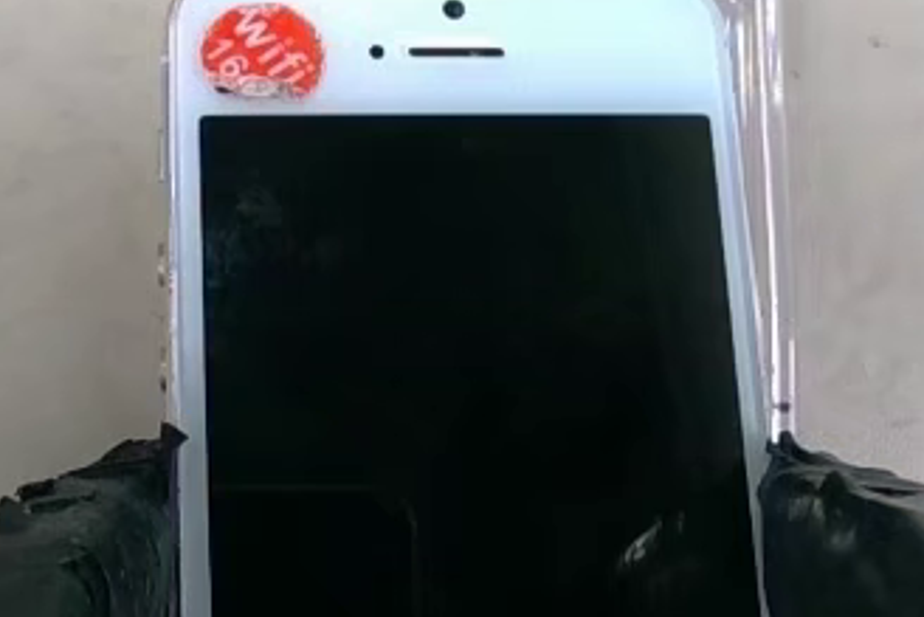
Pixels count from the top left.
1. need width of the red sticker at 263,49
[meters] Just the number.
0.012
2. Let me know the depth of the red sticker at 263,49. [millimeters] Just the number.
107
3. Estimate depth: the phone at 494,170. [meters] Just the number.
0.106
